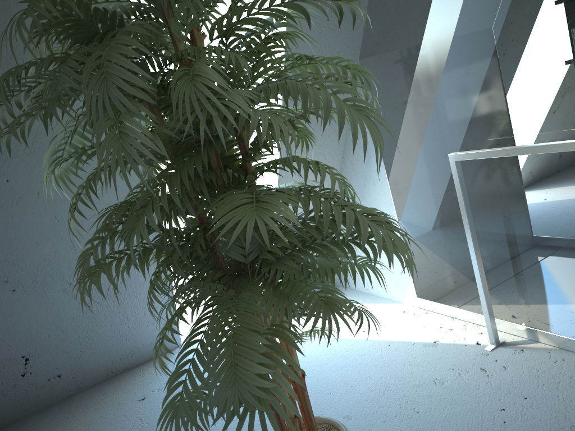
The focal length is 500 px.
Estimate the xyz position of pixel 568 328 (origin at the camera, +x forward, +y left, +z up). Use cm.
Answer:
(195, -110, -44)

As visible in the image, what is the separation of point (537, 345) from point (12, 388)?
2.55 metres

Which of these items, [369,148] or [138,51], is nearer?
[138,51]

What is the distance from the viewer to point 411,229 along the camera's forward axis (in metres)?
2.58

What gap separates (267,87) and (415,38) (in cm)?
134

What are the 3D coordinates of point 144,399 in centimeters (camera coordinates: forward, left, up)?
(259, 75, -96)

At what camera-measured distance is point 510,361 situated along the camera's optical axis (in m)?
2.02

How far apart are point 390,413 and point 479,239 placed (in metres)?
0.85

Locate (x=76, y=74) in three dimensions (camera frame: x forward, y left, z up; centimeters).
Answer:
(103, 44, 29)

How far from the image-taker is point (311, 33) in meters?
2.26

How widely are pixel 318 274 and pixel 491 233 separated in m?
1.21

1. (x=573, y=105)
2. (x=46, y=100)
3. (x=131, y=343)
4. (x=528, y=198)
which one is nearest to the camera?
(x=46, y=100)

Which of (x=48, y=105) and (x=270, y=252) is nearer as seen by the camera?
(x=48, y=105)

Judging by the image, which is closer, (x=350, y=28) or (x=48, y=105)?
(x=48, y=105)

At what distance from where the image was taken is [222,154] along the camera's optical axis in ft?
4.12

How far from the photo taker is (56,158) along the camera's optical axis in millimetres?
1420

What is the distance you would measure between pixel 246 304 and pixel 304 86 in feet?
1.53

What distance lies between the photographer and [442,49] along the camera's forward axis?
6.66ft

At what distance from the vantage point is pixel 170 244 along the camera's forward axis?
4.20ft

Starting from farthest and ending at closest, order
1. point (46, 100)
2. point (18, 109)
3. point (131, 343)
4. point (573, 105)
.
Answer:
point (131, 343) > point (18, 109) > point (573, 105) > point (46, 100)

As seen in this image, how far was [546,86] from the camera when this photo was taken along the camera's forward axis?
1704 millimetres

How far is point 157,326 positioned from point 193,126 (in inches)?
80.7

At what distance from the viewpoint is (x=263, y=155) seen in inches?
52.2
